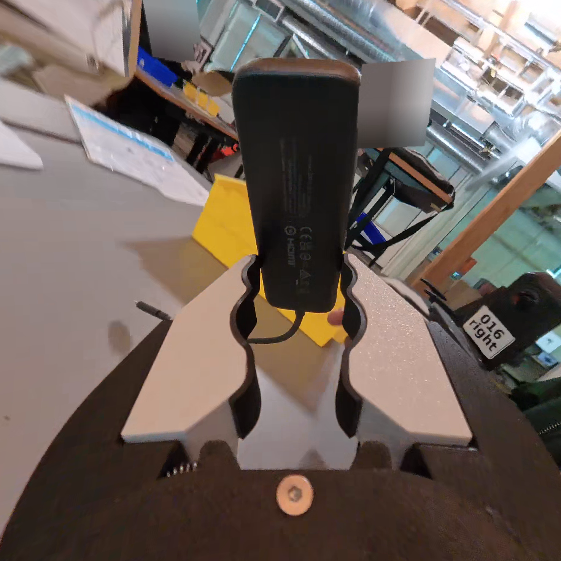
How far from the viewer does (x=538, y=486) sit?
0.168ft

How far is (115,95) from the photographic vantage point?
2245 mm

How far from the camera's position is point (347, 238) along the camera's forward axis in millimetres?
2740

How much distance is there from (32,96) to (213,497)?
0.735 m

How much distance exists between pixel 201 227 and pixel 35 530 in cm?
44.5

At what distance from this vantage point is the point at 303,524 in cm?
4.6

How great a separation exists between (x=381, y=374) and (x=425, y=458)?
0.021 m

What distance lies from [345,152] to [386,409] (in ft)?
0.257

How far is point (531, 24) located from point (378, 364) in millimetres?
3351

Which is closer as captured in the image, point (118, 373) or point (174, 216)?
point (118, 373)

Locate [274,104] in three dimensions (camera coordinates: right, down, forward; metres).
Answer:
(-0.001, -0.052, 0.093)

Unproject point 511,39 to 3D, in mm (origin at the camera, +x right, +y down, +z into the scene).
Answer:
(2350, -2438, 2992)

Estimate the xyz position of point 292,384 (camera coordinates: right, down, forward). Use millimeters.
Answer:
(15, 116, 339)

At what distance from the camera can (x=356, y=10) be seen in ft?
13.937

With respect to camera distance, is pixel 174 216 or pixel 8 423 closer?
pixel 8 423

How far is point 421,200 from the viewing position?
6.963ft

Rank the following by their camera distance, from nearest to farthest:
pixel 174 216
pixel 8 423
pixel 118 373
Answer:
1. pixel 118 373
2. pixel 8 423
3. pixel 174 216

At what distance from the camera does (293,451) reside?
263 millimetres

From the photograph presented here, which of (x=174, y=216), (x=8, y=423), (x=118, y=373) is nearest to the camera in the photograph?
(x=118, y=373)

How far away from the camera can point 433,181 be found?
1.613 metres

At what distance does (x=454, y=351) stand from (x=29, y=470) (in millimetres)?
201

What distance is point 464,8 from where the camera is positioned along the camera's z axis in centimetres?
312.4
